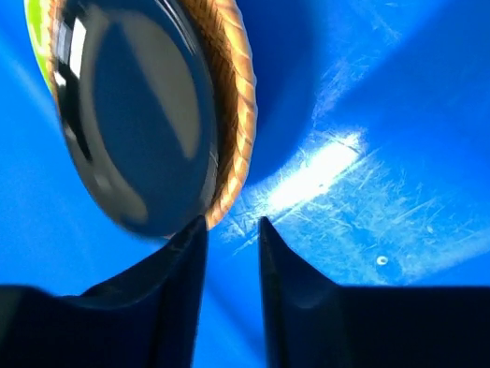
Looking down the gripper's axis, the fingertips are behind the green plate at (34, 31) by 13.3 centimetres.
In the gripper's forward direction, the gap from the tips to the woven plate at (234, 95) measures 3.9 centimetres.
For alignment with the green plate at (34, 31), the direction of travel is left.
